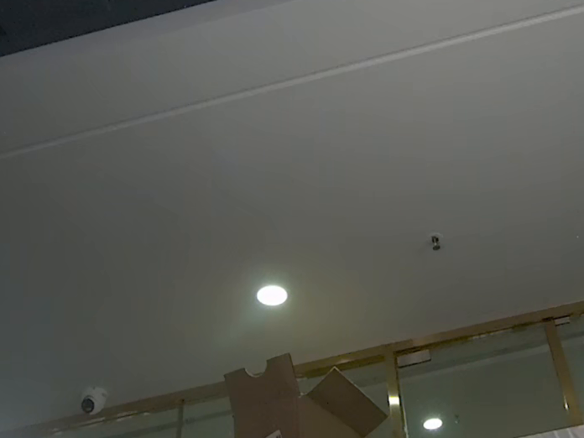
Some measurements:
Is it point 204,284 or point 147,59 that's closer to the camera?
Point 147,59

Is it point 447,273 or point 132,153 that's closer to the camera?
Point 132,153

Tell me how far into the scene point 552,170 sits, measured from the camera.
Approximately 182 centimeters

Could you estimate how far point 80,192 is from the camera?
Approximately 195 centimeters

